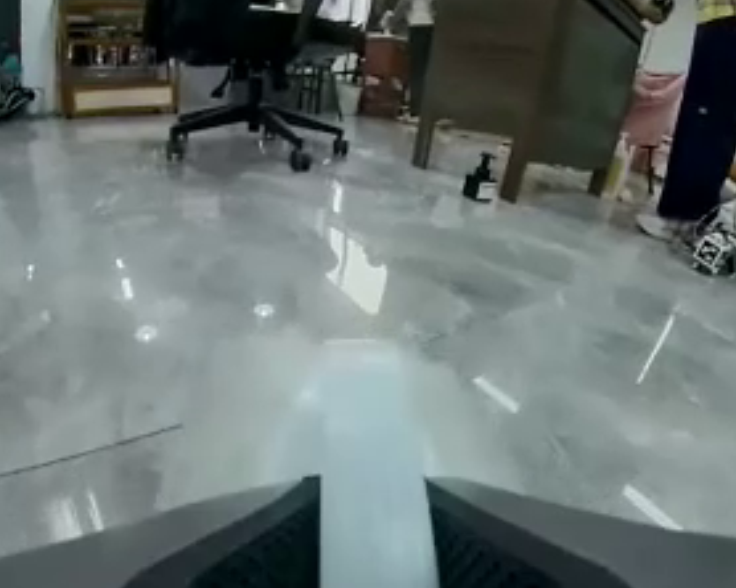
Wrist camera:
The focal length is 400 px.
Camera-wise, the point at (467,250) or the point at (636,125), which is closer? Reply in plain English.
Going with the point at (467,250).
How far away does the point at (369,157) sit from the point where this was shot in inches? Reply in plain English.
Somewhere near 58.4 inches.
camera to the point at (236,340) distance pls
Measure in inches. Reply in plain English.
It's 15.8 inches away.
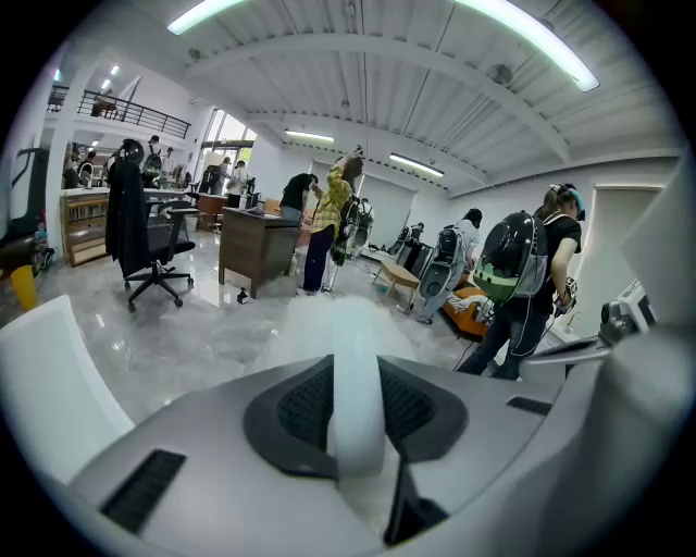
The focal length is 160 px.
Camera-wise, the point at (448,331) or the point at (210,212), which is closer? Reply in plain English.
Going with the point at (448,331).
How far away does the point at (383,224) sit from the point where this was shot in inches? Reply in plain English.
Somewhere near 195.8 inches.
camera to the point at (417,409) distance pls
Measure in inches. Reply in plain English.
It's 2.6 inches away.
